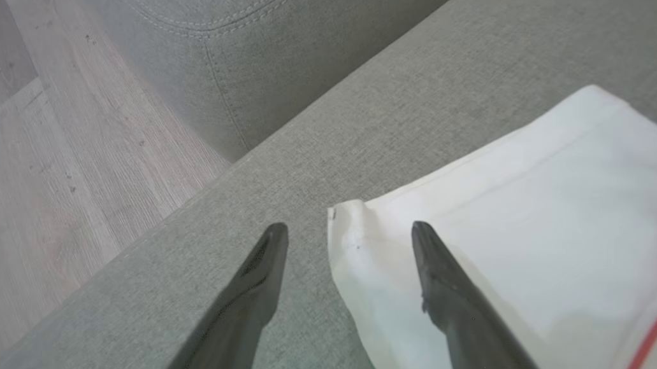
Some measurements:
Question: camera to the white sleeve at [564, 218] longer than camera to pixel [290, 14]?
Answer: no

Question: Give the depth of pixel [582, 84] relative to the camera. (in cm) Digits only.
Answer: 14.1

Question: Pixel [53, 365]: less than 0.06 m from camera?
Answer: no

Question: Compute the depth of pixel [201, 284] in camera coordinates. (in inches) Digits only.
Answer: 5.8

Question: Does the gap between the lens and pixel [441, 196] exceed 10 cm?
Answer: yes

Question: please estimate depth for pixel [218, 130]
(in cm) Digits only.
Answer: 32.2

